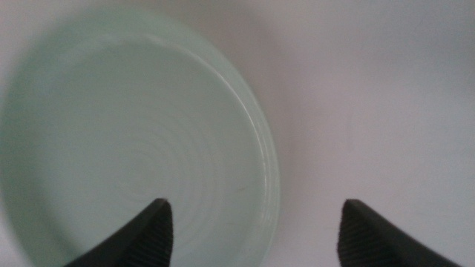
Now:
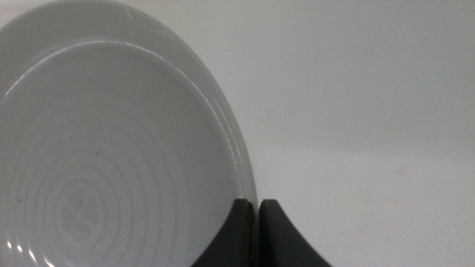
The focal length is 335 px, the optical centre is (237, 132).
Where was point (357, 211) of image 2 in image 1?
[460, 213]
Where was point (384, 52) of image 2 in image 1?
out of view
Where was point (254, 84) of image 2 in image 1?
out of view
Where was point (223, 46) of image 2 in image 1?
out of view
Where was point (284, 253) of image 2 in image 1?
on the gripper
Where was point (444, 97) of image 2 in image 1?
out of view
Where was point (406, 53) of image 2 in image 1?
out of view
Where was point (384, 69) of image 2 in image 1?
out of view
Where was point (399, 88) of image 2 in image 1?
out of view
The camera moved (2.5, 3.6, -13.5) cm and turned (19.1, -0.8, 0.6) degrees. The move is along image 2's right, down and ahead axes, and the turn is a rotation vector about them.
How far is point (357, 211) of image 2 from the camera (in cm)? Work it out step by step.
Same point in image 1: (460, 213)
Lens distortion: small
With the camera's turn undone = (460, 213) rotated by (-19.1, 0.8, -0.6) degrees = (504, 346)
Parallax in x = 504 − 357 = 147 px
Pixels from centre = 504 − 237 = 267 px
Depth = (focal length × move right − pixels from centre × move ahead) / parallax = (335 × 2.5 − 267 × (-13.5)) / 147 = (837.5 − (-3604.5)) / 147 = 4442 / 147 = 30.2 cm
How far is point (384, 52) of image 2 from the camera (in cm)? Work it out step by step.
Same point in image 1: out of view, so can't triangulate
Estimated depth ≈ 34.8 cm
